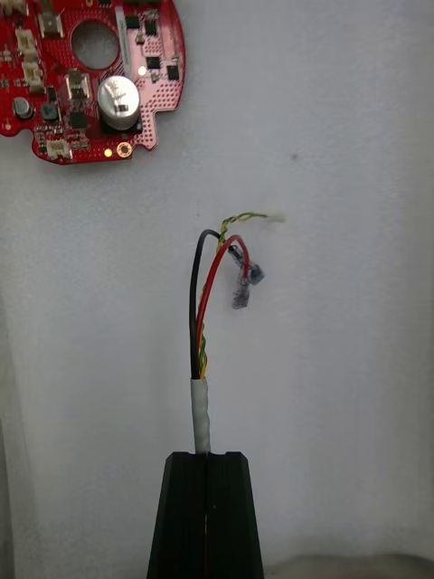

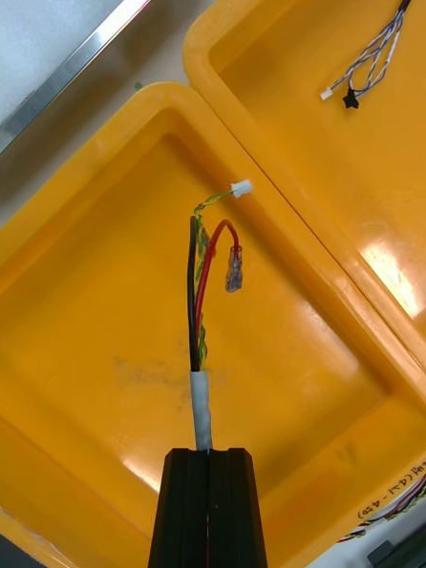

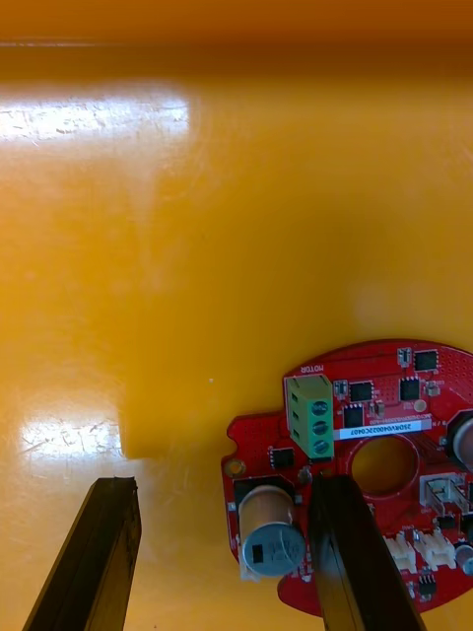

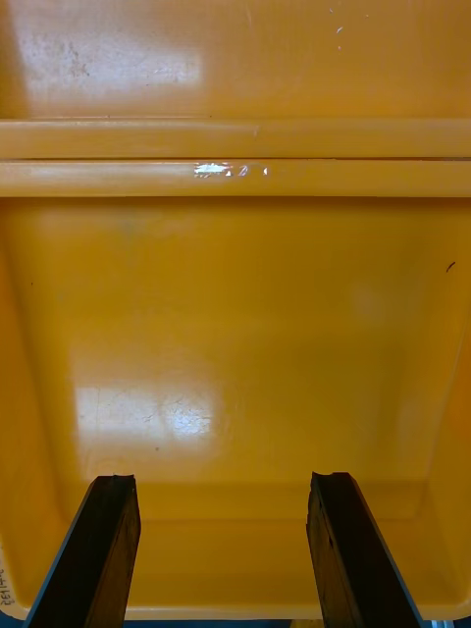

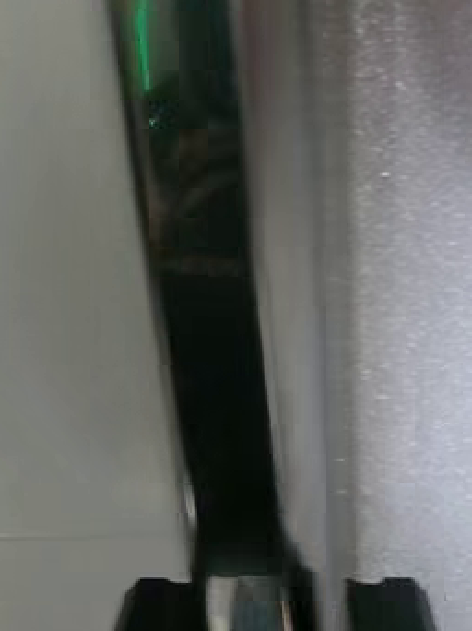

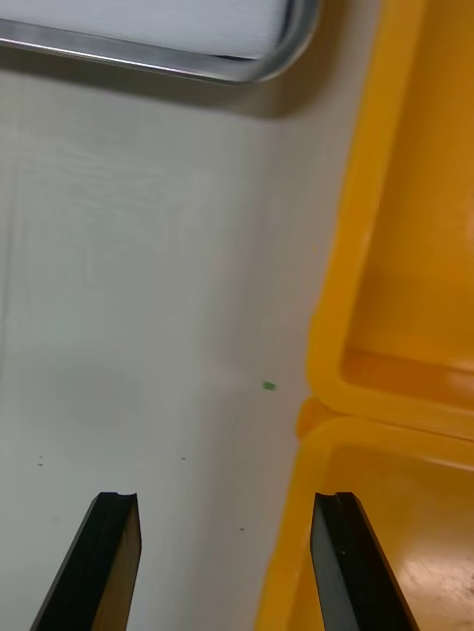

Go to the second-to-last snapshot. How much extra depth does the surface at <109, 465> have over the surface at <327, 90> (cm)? around 3.4 cm
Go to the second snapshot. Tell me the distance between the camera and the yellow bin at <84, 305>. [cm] around 30.0 cm
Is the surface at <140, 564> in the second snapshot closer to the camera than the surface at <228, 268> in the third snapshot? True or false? false
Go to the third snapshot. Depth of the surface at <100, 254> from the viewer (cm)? around 9.3 cm
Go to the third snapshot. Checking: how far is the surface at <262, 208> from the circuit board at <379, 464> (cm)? around 8.1 cm
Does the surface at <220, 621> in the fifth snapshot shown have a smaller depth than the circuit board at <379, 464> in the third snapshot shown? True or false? true
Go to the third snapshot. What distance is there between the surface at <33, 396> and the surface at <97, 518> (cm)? around 3.7 cm
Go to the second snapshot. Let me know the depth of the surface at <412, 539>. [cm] around 38.4 cm
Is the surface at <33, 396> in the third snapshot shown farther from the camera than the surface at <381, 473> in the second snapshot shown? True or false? false
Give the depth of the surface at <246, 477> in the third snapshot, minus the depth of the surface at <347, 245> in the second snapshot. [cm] -13.4 cm
